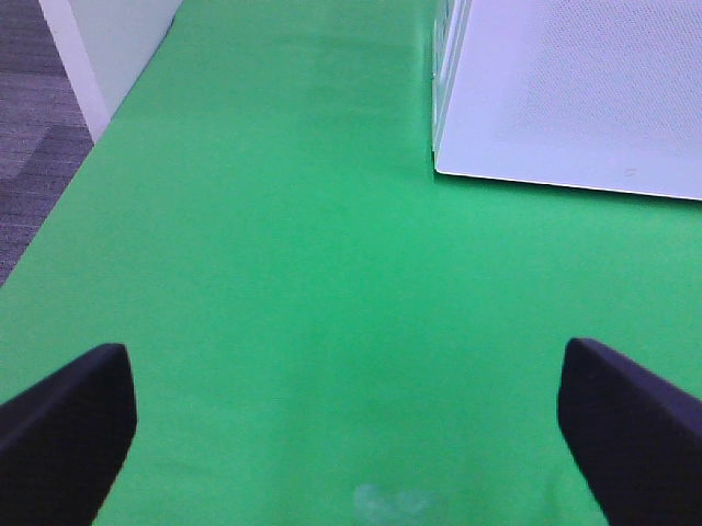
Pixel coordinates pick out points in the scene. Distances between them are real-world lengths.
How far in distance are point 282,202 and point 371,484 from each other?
10.39 inches

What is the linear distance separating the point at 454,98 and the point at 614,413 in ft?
1.272

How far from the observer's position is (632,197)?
0.530m

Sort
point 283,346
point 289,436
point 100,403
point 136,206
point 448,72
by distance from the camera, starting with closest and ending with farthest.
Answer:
point 100,403 → point 289,436 → point 283,346 → point 448,72 → point 136,206

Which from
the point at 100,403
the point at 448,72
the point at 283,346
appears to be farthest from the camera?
the point at 448,72

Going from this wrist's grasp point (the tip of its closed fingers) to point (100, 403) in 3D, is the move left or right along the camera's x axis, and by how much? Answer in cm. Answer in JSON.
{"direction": "left", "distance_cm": 4.7}

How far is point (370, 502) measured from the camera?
348mm

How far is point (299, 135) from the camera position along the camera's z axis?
0.578m

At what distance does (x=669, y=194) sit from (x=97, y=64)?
56.9 centimetres

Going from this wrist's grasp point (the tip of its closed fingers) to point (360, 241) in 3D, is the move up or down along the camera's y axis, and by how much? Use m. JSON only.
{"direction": "up", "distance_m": 0.029}

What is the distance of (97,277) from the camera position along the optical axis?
1.484ft

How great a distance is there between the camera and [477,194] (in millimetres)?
528

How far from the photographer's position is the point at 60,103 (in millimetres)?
1998

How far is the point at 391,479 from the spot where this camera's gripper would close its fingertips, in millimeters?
269

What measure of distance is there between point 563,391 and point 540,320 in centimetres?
33.4

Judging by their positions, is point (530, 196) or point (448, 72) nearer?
point (448, 72)

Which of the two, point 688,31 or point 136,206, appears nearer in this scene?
point 688,31

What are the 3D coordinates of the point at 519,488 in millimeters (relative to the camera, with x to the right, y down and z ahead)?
(111, 162, 356)

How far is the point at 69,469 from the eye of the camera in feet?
0.312

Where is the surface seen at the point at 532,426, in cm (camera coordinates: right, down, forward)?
(12.9, 13.2, 38.2)

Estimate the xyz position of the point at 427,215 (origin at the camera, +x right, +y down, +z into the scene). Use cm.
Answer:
(7.4, -2.2, 50.9)

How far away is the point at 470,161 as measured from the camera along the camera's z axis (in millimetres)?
500

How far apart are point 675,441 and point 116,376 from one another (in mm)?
102

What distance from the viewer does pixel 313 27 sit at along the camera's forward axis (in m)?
0.718

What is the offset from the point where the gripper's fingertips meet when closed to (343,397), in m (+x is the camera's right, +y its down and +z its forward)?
(-0.004, 0.083, 0.271)

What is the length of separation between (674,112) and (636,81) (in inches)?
1.90

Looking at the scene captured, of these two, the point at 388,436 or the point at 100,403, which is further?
the point at 388,436
